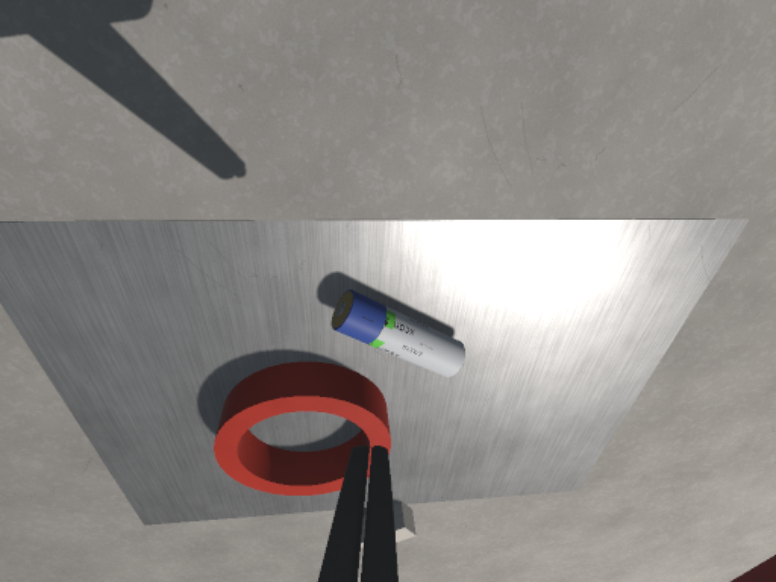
Q: Range to the roll of tape near x=294, y=396? Round it.
A: About 0.22 metres.
Q: Tool frame: pixel x=476, y=202's up/down offset from the tool axis? Round it.
A: 0.05 metres up.
Q: In gripper-forward terms, how far away is the battery near x=397, y=334 from the tips? Round it.
A: About 0.08 metres.
Q: how far is the roll of tape near x=294, y=396 off the gripper centerline, left or right? Round it.
A: 0.04 metres left.
